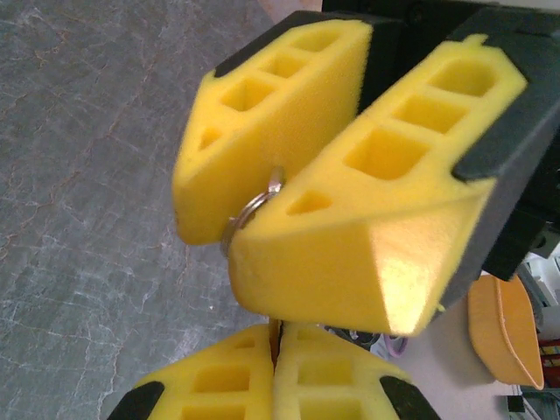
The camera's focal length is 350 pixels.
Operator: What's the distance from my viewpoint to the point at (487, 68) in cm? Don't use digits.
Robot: six centimetres
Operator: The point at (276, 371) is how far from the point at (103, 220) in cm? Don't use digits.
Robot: twenty-two centimetres
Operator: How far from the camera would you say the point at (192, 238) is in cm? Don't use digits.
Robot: seven centimetres
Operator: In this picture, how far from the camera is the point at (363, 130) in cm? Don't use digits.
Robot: six centimetres
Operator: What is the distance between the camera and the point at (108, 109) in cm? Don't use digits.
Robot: twenty-eight centimetres
